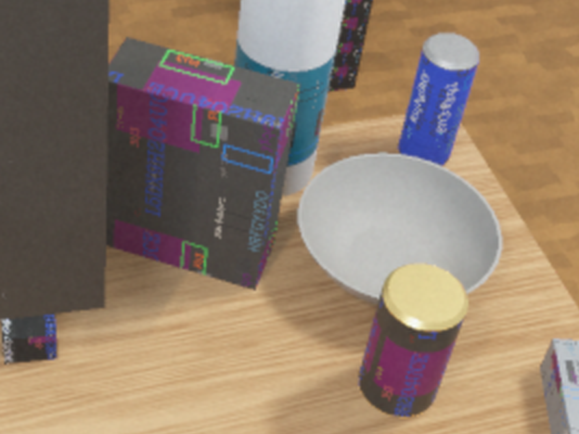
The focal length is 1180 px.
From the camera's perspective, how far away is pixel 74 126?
27.95 inches

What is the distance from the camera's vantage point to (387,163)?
1109 millimetres

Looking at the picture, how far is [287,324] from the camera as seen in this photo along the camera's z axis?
101.9cm

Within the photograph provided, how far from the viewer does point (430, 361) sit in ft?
2.984

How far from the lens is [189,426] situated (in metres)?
0.935

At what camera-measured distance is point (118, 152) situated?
0.968 metres

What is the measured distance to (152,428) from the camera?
930 mm

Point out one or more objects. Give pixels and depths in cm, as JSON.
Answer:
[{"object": "can", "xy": [410, 339], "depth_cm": 89.1}]
